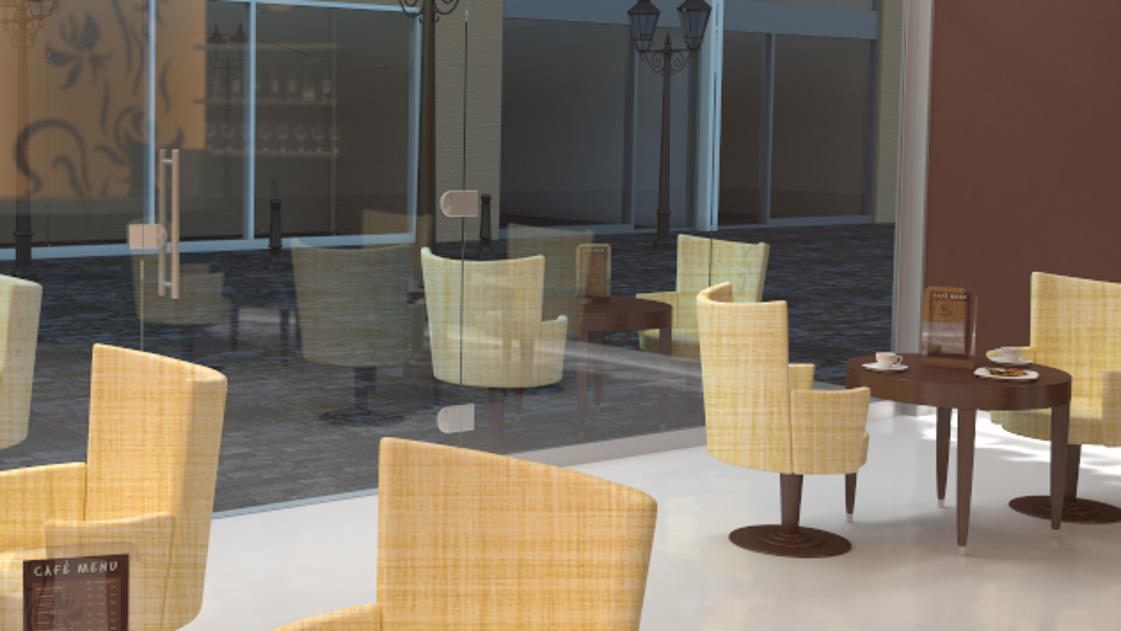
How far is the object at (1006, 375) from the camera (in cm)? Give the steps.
Endpoints: (974, 371), (1038, 376)
Real size ≈ 25.9 cm
Apparent size = √((1038 − 974)² + (376 − 371)²) = 64 px
Focal length ≈ 1580 px
Distance = focal length × real size / apparent size = 1580 × 25.9 / 64 = 639.4 cm
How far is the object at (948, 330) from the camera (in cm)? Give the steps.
Endpoints: (947, 287), (947, 365)
Real size ≈ 32.6 cm
Apparent size = 365 − 287 = 78 px
Distance = focal length × real size / apparent size = 1580 × 32.6 / 78 = 660.4 cm
